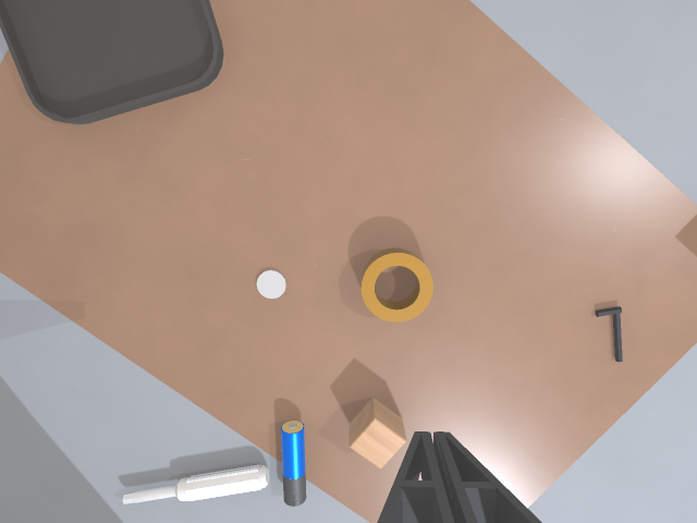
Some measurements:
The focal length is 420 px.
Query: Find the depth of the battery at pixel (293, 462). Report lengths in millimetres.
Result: Roughly 328mm from the viewpoint.
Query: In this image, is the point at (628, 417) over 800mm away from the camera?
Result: No.
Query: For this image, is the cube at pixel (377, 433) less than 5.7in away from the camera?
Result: No.
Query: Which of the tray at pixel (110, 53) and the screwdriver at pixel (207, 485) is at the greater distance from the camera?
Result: The screwdriver is more distant.
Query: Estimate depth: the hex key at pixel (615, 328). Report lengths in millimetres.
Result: Depth: 318mm.
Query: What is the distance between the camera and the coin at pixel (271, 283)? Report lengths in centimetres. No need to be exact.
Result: Looks like 32cm.
